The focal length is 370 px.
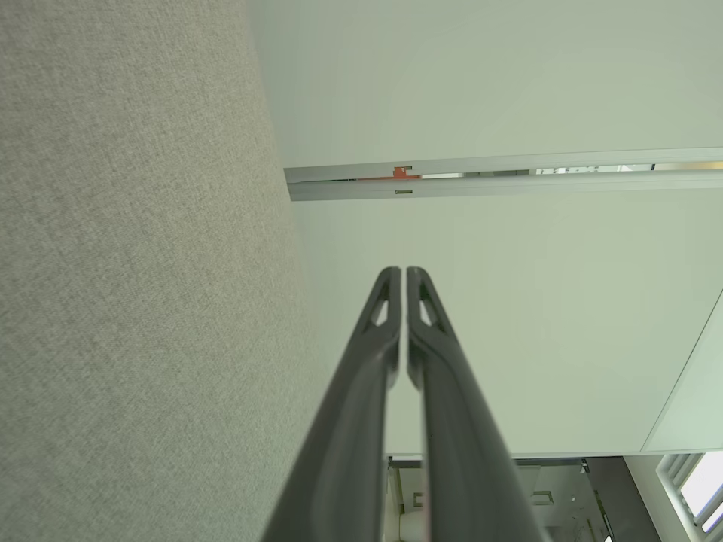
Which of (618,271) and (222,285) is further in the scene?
(618,271)

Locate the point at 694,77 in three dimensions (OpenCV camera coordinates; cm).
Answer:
(56.4, -33.0, 54.8)

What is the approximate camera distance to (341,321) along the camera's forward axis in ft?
3.171

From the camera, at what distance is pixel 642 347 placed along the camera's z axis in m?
0.889

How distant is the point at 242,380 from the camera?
296mm

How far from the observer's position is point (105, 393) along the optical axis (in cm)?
17.9

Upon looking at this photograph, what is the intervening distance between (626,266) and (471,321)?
0.371m

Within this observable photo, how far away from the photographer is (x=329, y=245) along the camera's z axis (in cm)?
84.4

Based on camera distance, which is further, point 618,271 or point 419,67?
point 618,271

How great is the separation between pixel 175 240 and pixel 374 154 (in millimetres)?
548

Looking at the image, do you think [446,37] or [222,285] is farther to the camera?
[446,37]

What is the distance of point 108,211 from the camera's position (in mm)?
180

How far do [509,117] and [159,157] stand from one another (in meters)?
0.609

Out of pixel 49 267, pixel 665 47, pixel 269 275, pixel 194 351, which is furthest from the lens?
pixel 665 47

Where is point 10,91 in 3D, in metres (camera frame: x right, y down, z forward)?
(-0.131, -0.067, 0.138)

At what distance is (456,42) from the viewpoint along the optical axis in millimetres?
581

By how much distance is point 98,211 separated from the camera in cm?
17.5

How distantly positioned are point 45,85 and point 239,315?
185 millimetres

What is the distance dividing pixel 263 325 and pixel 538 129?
1.951ft

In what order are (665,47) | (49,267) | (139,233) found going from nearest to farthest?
1. (49,267)
2. (139,233)
3. (665,47)

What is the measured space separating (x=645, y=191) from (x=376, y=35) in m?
0.592

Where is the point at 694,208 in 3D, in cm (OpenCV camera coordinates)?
(67.7, -12.6, 67.5)

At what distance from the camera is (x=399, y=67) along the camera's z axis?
616 millimetres
